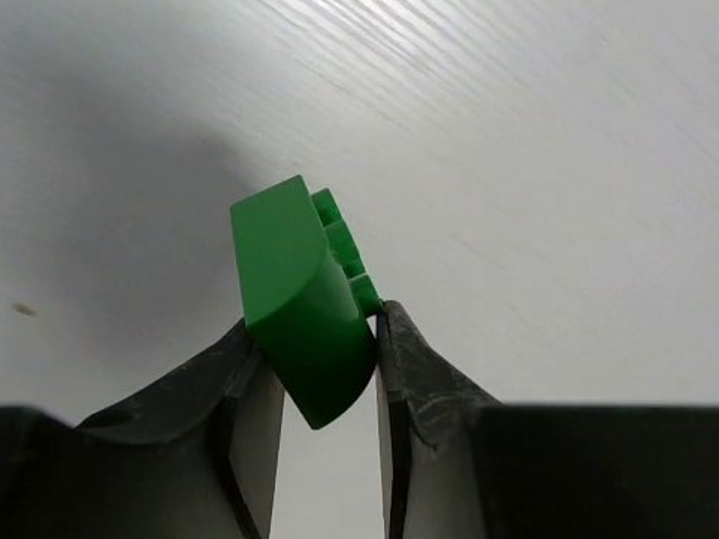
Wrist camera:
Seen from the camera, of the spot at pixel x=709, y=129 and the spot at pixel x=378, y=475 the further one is the spot at pixel x=378, y=475.
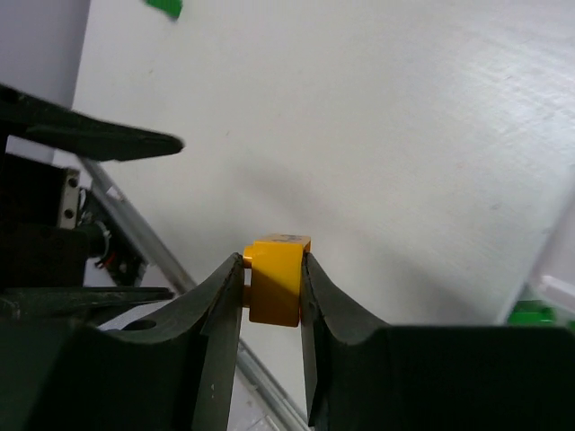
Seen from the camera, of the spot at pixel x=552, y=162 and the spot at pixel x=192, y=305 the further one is the spot at pixel x=552, y=162.
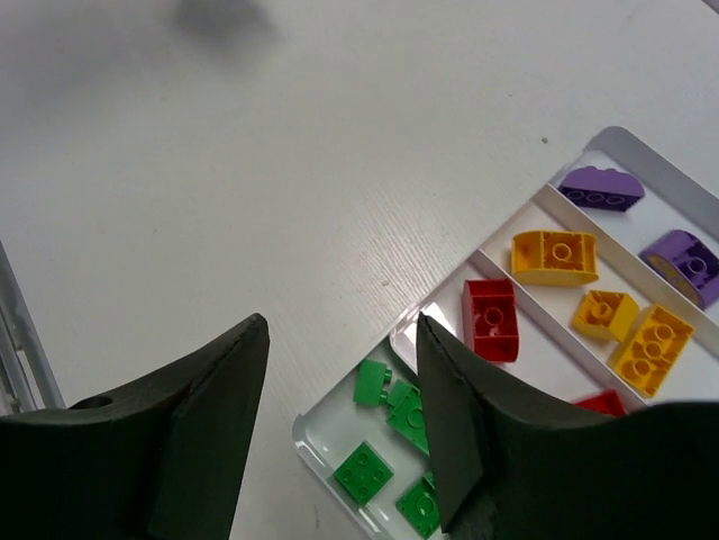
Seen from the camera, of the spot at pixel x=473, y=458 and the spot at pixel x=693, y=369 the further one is the spot at pixel x=693, y=369.
